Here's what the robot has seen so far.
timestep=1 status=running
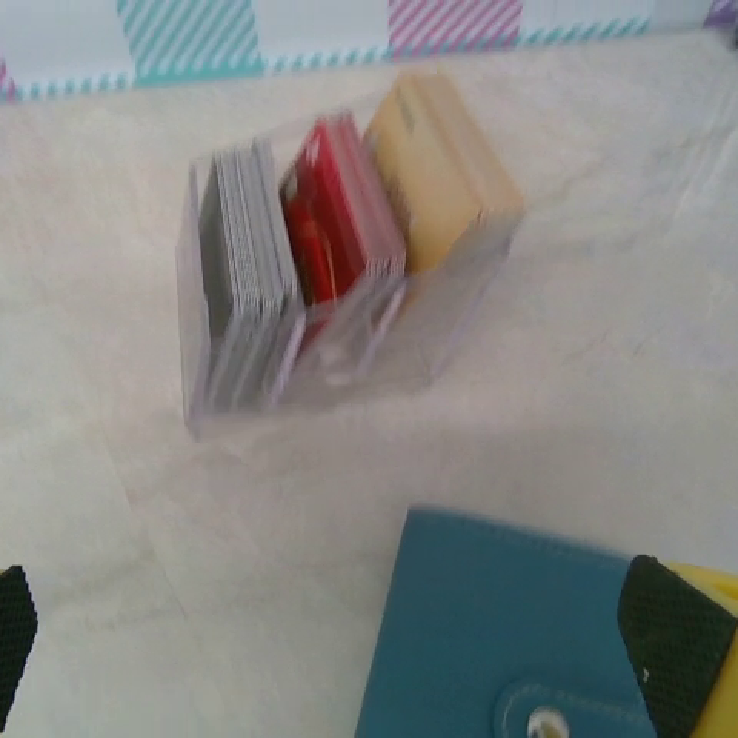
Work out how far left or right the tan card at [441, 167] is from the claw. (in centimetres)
right 3.7 cm
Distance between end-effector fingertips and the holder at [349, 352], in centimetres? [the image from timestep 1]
13.4 cm
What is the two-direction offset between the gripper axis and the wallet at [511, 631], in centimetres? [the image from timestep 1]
right 5.2 cm, down 6.8 cm
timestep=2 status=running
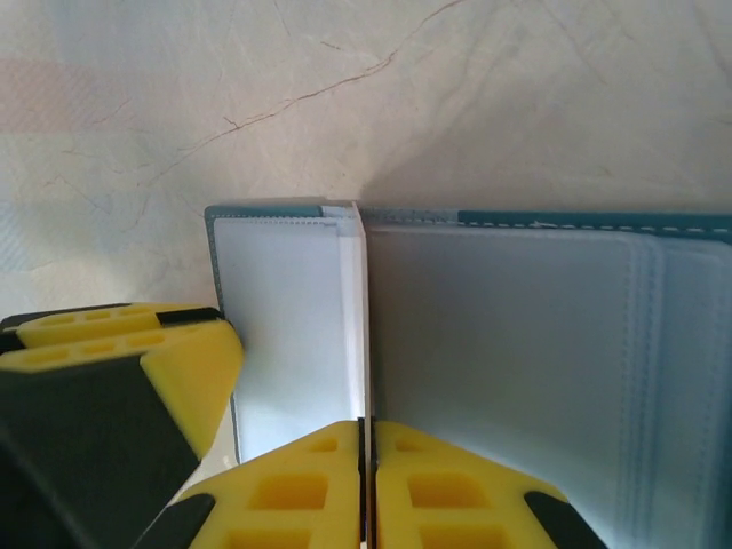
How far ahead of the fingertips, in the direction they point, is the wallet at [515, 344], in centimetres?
1.4 cm
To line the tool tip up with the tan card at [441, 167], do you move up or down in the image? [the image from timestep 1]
up
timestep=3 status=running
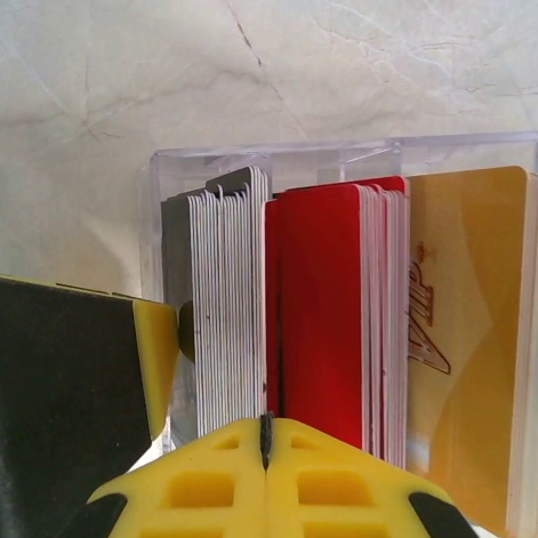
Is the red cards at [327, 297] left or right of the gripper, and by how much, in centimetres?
right 1.6 cm
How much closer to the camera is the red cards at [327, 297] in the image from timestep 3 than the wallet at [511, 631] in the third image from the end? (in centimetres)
5.3 cm
